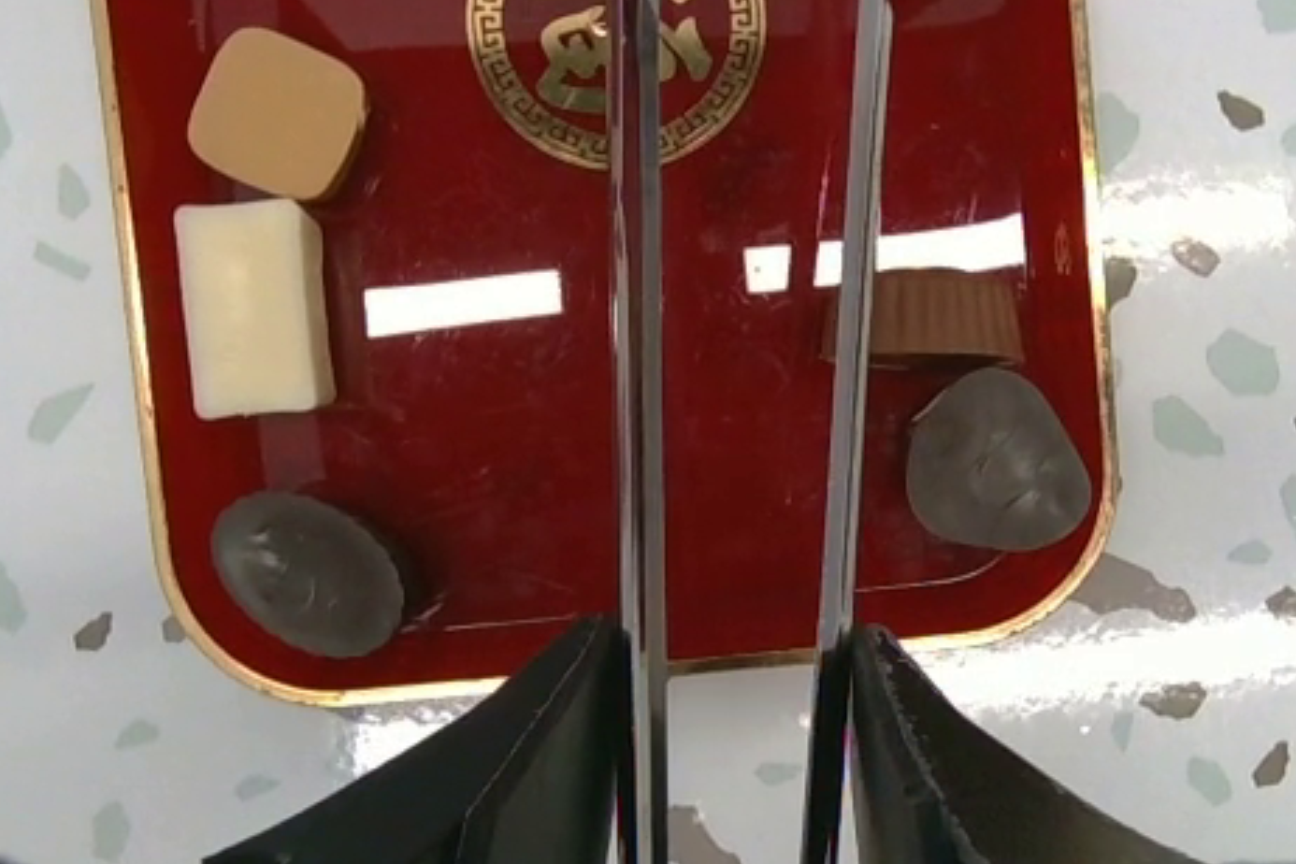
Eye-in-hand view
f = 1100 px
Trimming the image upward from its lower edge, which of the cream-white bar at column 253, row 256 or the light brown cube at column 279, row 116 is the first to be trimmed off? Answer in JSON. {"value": "the cream-white bar"}
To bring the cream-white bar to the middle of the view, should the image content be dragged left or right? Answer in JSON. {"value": "right"}
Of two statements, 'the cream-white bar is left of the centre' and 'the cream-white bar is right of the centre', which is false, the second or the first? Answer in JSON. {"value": "the second"}
